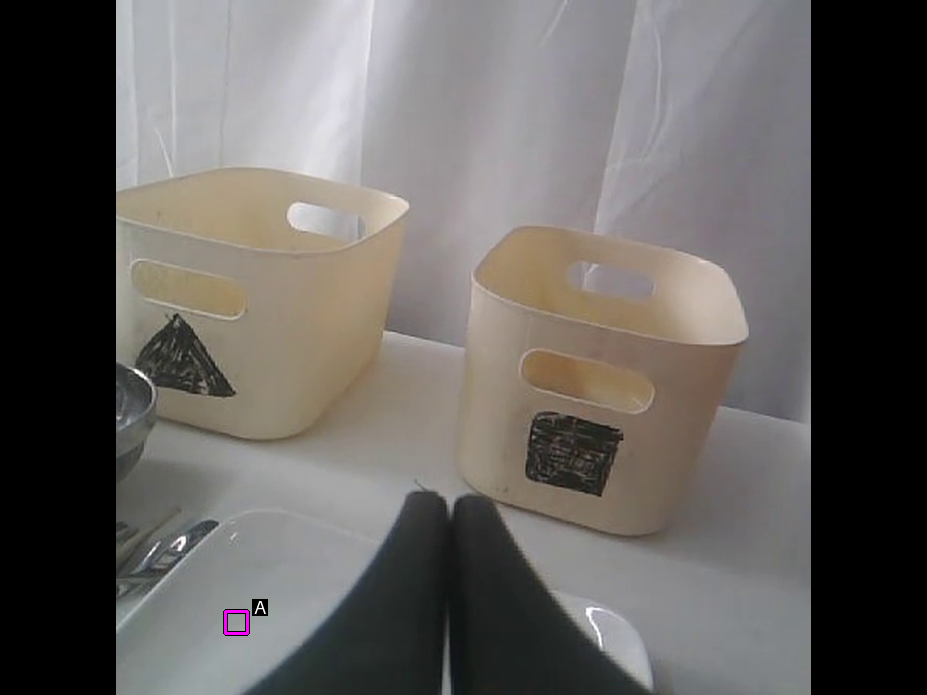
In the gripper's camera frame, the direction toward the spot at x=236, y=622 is down.
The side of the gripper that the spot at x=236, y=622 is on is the left.
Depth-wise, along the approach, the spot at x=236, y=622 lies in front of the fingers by 20.6 centimetres.
